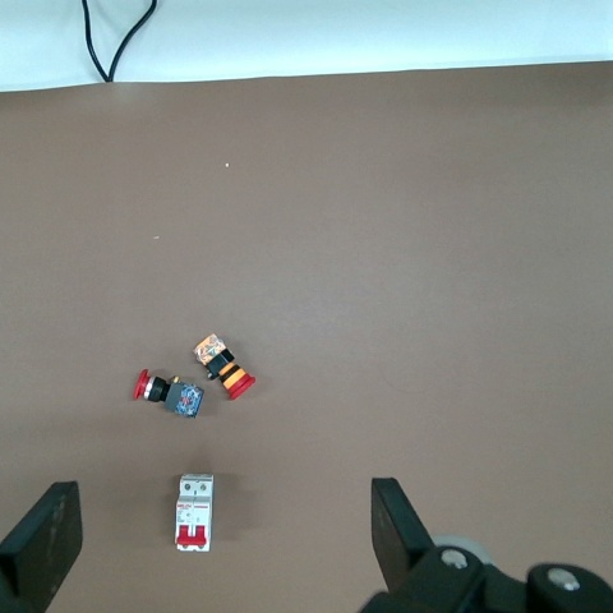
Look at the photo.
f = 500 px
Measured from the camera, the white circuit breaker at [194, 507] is 52.9cm away.
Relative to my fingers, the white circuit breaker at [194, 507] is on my left.
